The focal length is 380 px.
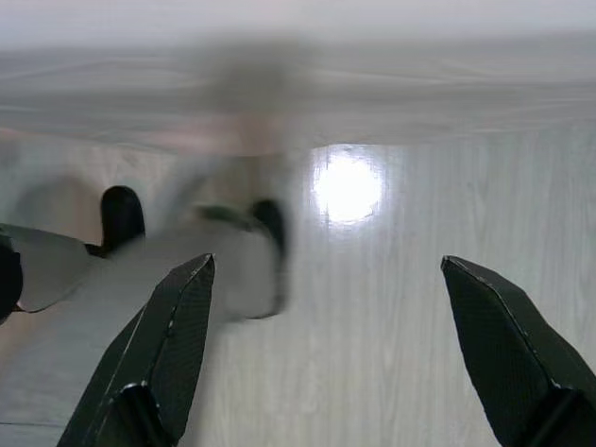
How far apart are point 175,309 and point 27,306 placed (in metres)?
0.340

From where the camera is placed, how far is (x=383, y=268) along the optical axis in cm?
63.2

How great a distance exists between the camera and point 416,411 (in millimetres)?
660

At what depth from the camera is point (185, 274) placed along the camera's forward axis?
0.096m

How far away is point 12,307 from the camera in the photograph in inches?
12.59

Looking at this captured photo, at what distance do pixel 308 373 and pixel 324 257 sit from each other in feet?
0.671

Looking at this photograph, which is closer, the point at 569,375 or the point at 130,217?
the point at 569,375

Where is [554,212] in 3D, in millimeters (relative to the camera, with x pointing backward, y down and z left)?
(-613, -18, -413)

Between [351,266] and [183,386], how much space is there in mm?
563

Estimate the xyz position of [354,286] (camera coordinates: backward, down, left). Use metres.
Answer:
(-0.638, 0.105, -0.094)

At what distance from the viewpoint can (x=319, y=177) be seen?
61.9cm

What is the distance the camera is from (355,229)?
0.628 meters

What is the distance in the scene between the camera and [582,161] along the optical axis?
0.602 m

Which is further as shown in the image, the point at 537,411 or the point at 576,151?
the point at 576,151

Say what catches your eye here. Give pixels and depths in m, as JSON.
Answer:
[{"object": "pale wooden floor", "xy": [393, 309], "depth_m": 0.639}]

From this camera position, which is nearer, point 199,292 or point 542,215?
point 199,292

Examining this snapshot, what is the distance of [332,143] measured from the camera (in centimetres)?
61.6

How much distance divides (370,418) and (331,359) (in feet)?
0.416
